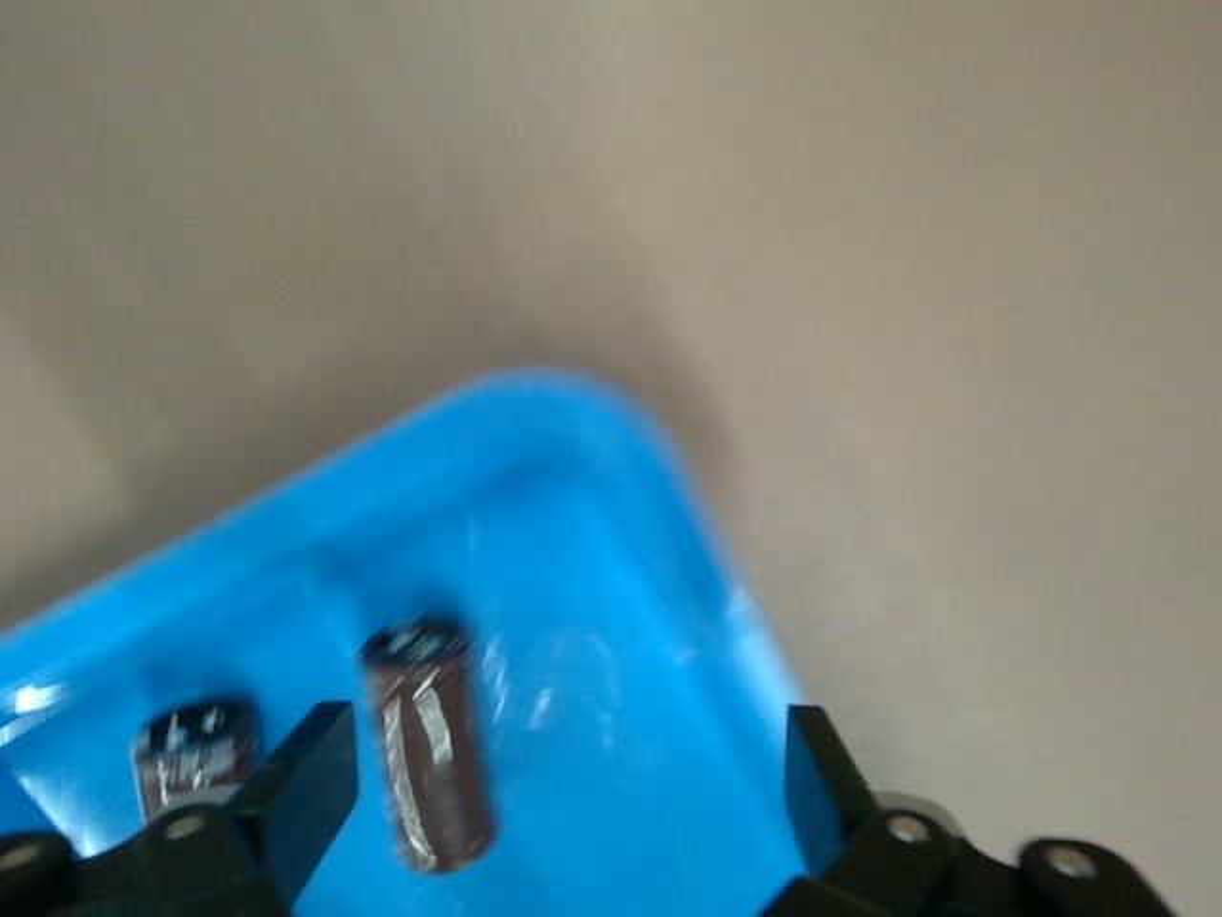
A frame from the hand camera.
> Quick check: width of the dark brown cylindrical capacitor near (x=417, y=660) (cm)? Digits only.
2.2
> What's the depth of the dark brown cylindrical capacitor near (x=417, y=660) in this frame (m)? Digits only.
0.180
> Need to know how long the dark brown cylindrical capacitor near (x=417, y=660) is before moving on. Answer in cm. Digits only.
6.5
